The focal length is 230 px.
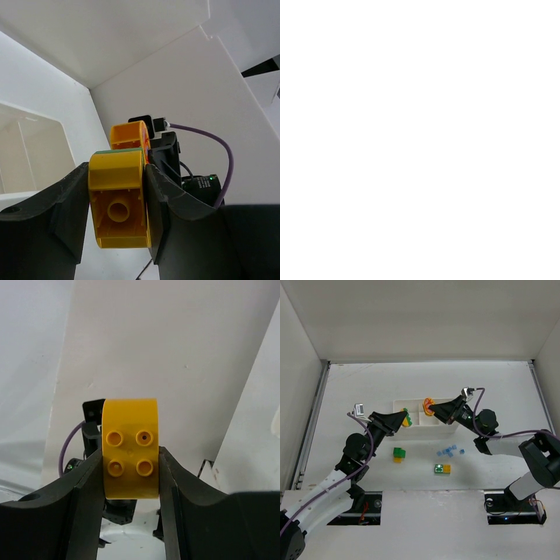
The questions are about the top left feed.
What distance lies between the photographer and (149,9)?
2.335 ft

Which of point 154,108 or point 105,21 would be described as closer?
point 105,21

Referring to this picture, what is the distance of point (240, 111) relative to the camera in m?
0.796

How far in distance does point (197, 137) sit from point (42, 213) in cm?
79.7

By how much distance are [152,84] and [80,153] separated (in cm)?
43.5

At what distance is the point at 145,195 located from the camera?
13.3cm

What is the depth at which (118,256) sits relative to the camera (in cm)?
58.8

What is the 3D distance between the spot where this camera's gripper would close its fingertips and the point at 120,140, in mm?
81

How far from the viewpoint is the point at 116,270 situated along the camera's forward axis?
0.553 m

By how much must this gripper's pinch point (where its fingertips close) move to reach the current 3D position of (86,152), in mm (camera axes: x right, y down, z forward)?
(-150, 18, 538)

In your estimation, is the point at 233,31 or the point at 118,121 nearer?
the point at 118,121

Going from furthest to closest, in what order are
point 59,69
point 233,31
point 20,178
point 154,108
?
point 233,31 > point 154,108 > point 59,69 > point 20,178

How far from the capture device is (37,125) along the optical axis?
40.9 centimetres

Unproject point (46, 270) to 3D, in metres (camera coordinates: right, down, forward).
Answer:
(-0.028, 0.039, 0.066)

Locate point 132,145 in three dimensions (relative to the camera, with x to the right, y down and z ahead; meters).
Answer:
(-0.008, 0.005, 0.226)

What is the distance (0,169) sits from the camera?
0.364 meters

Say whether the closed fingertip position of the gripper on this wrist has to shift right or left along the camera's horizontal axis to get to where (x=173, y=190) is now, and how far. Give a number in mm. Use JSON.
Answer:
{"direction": "right", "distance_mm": 26}

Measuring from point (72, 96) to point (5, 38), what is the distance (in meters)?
0.260

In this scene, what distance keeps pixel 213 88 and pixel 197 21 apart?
0.261 meters

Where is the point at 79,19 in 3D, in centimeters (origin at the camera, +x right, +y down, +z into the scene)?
(-17.2, -34.5, 64.4)

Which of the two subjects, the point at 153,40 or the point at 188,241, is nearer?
the point at 188,241

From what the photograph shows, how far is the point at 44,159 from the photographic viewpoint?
1.419 ft

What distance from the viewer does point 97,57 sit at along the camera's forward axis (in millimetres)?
828

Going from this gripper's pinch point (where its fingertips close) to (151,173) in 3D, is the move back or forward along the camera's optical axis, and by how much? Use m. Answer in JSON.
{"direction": "back", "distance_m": 0.027}

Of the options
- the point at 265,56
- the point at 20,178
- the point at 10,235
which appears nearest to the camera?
the point at 10,235

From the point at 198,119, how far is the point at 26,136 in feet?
1.966

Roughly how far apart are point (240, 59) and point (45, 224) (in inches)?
56.62
